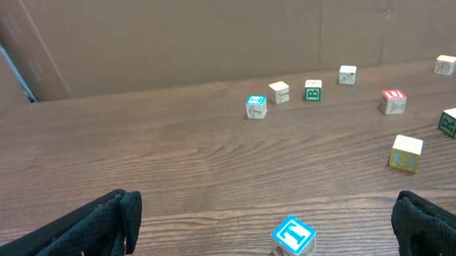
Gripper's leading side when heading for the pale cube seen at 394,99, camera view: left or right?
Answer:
Right
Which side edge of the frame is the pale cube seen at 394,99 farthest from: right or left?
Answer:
Left
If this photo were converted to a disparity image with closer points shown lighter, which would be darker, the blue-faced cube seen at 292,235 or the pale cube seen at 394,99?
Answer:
The pale cube
